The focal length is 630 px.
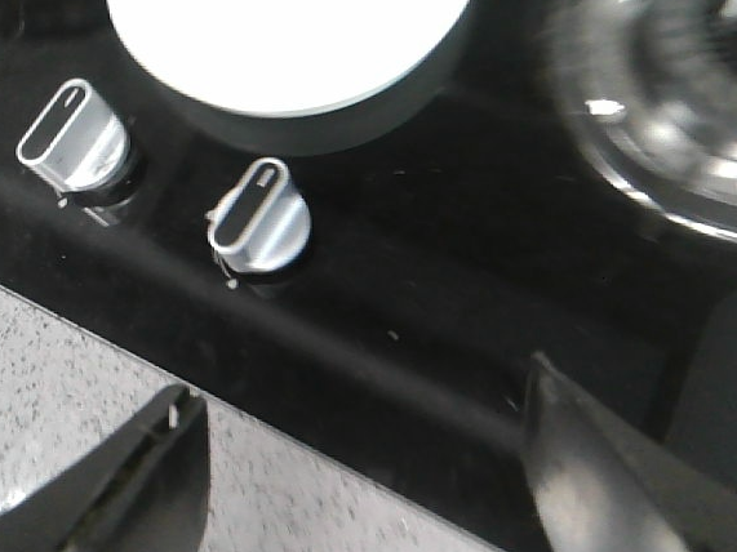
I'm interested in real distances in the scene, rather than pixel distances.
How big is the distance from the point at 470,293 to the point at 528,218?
4.3 cm

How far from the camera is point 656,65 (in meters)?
0.27

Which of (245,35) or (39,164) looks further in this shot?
(245,35)

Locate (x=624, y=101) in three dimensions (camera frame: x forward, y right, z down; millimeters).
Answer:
(285, 113, -78)

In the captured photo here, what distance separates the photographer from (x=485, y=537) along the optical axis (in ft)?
0.81

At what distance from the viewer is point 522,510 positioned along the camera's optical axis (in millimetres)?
248

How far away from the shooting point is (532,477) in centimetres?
10.5

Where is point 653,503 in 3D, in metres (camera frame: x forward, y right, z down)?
(0.071, 0.031, 0.024)

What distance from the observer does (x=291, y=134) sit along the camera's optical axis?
30.0 centimetres

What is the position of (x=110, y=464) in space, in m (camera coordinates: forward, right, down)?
(0.076, -0.030, 0.022)

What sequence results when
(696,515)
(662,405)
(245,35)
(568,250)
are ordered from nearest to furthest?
(696,515) → (662,405) → (568,250) → (245,35)

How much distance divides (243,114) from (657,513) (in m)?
0.26

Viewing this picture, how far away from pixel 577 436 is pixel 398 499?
18.0 centimetres

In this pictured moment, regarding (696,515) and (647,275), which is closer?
(696,515)

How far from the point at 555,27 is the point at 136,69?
20.7 centimetres

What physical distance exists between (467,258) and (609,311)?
0.06 m

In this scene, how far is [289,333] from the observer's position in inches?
10.75

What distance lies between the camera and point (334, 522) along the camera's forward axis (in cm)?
25.5

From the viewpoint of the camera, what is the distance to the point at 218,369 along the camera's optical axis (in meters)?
0.27

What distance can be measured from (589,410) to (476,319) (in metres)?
0.18

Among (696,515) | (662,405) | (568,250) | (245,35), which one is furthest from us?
(245,35)

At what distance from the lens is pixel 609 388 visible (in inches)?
10.12
